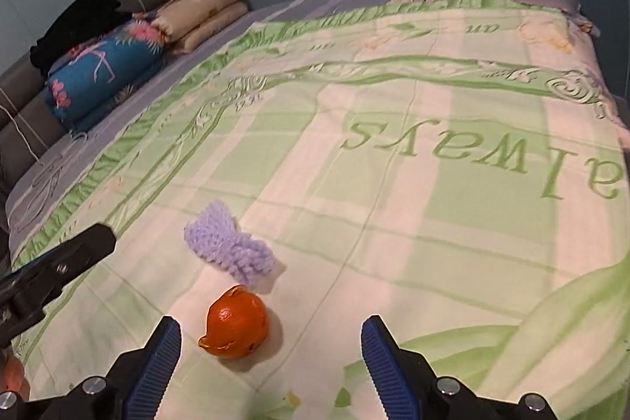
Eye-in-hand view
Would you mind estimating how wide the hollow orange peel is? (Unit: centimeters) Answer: 5.0cm
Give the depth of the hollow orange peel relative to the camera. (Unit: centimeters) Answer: 23.7cm
